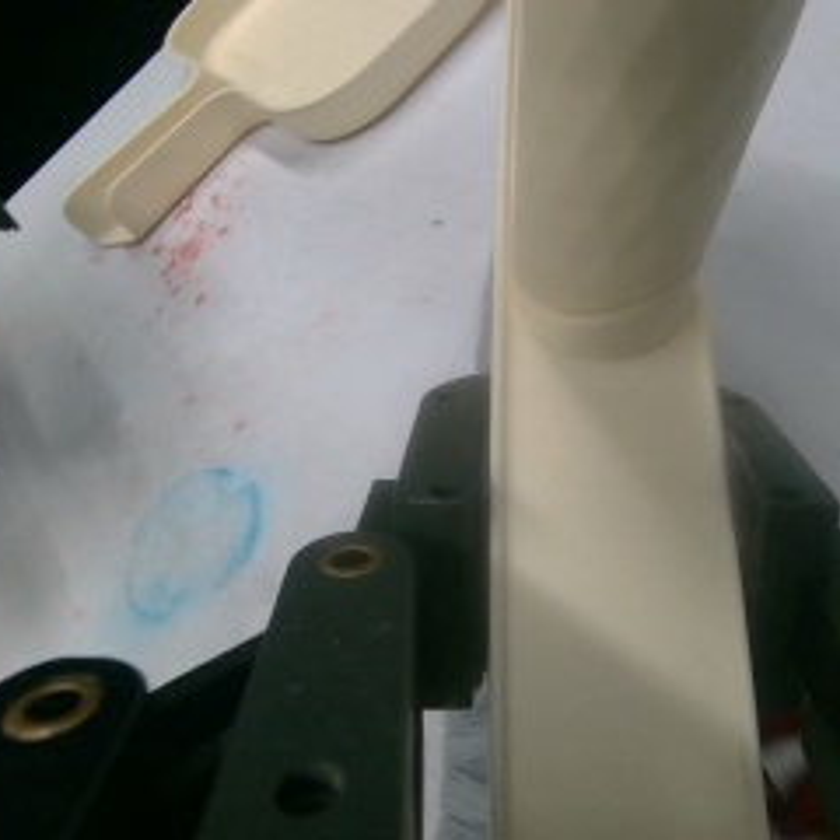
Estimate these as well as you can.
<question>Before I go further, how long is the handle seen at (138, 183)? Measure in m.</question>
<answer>0.084 m.</answer>
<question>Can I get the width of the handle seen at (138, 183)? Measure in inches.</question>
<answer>1.2 in.</answer>
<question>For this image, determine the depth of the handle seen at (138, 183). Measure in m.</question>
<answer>0.299 m.</answer>
